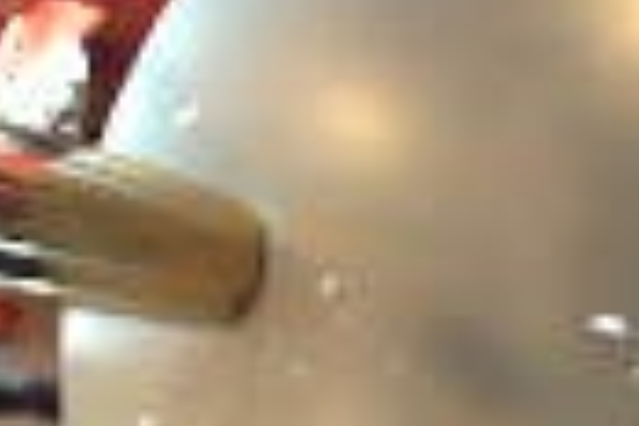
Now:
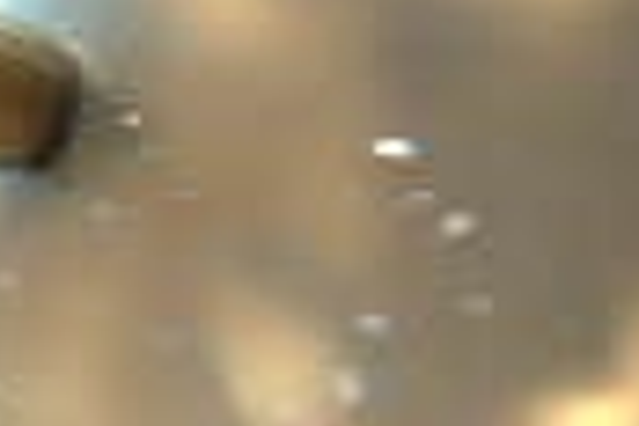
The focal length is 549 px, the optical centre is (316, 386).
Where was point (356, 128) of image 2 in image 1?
[537, 267]
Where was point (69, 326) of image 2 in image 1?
out of view
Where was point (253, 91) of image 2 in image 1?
[436, 241]
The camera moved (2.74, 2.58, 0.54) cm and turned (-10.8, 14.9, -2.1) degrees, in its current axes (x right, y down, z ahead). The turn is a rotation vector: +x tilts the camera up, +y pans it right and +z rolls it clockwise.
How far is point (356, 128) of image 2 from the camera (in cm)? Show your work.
Same point in image 1: (537, 267)
Lens distortion: too large to triangulate
Depth by eye ≈ 24.1 cm
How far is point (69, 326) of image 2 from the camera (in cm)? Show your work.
Same point in image 1: out of view, so can't triangulate
Depth by eye ≈ 34.4 cm
